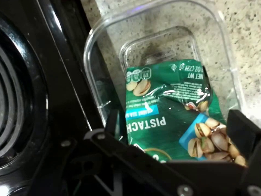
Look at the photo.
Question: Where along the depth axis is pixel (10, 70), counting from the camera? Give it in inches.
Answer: 8.9

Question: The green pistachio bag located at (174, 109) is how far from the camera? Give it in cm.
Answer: 19.2

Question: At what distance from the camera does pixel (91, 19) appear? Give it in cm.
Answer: 25.8

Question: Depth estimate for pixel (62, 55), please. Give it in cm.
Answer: 21.7

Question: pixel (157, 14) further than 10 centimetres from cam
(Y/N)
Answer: Y

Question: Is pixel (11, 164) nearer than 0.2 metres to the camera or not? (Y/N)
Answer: N

